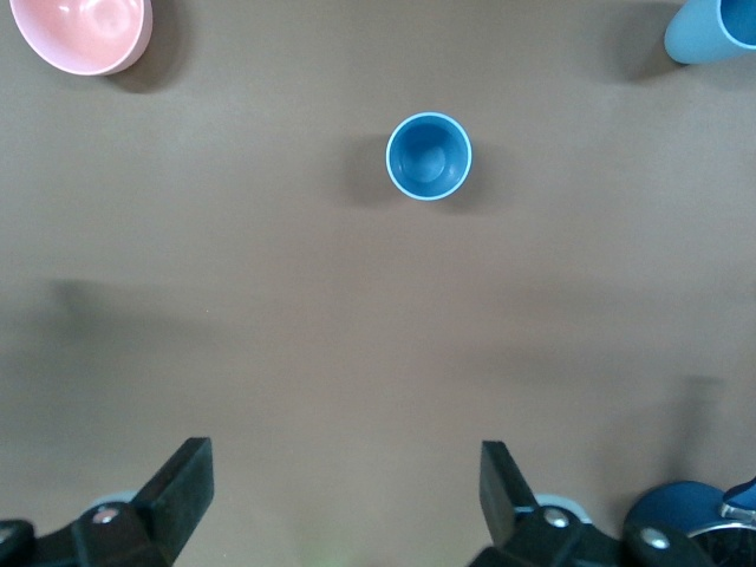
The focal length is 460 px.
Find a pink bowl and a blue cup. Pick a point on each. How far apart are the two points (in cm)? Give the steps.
Pink bowl: pixel (83, 36), depth: about 49.5 cm
Blue cup: pixel (429, 150), depth: about 51.9 cm
Offset in the image plane: about 39.8 cm
Depth offset = 51.9 - 49.5 = 2.4 cm
Total distance = sqrt(offset in the image plane^2 + depth offset^2) = sqrt(39.8^2 + 2.4^2) = 39.9 cm
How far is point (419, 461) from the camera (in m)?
0.615
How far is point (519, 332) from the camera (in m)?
0.565
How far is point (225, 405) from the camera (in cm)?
61.0
